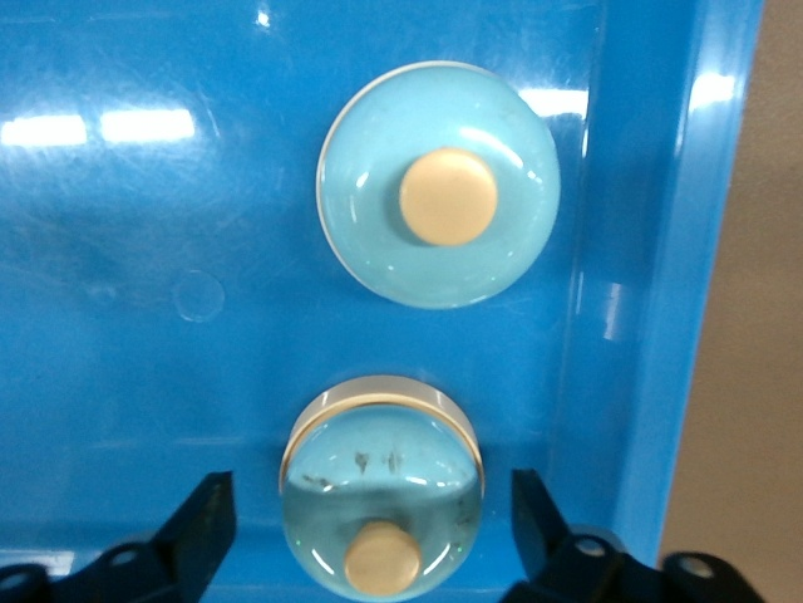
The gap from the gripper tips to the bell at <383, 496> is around 0.04 m.
